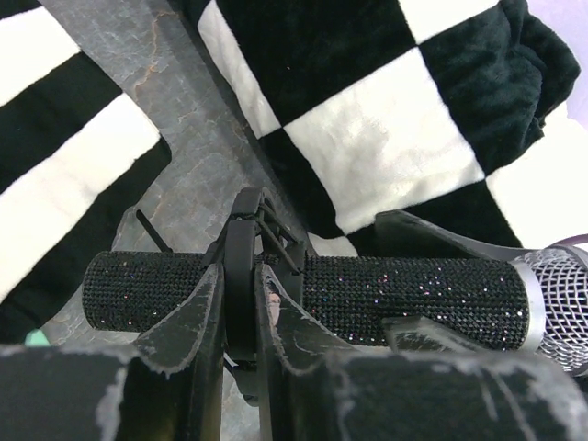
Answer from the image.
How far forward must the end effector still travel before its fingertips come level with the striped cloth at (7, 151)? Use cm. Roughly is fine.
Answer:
17cm
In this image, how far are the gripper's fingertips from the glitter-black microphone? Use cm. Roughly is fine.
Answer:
11cm
